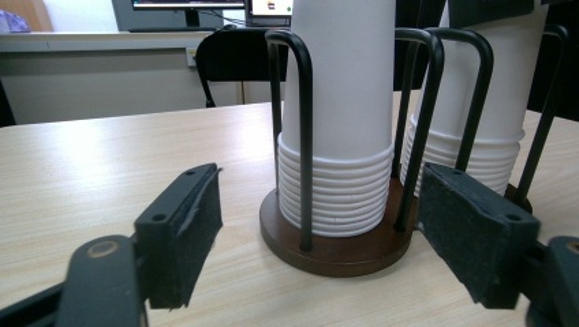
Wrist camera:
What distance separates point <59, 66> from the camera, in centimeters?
About 128.3 centimeters.

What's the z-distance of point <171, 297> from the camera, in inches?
About 2.8 inches.

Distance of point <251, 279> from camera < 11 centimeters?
No.

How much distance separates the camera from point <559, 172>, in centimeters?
About 29.0 centimeters.

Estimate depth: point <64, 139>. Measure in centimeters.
About 37.8 centimeters.

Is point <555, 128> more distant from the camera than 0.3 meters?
Yes.

